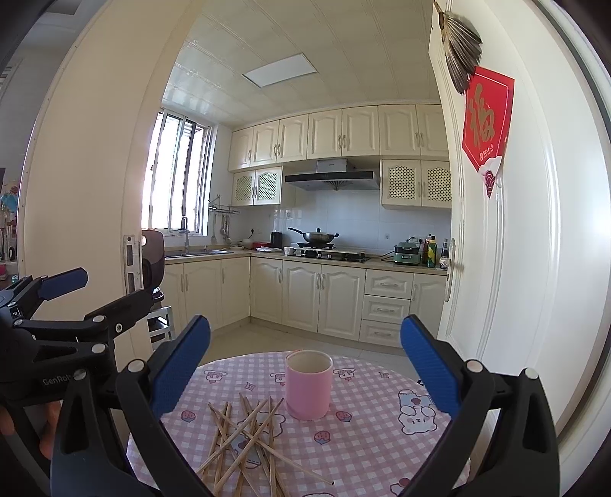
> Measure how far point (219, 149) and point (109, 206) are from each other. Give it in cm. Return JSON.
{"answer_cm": 262.0}
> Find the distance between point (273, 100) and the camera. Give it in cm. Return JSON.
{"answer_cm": 203.5}
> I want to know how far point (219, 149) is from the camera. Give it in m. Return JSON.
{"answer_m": 2.587}
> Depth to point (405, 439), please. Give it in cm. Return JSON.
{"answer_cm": 25.8}
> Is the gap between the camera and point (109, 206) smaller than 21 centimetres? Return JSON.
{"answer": false}
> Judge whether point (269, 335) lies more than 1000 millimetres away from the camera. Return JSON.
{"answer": true}
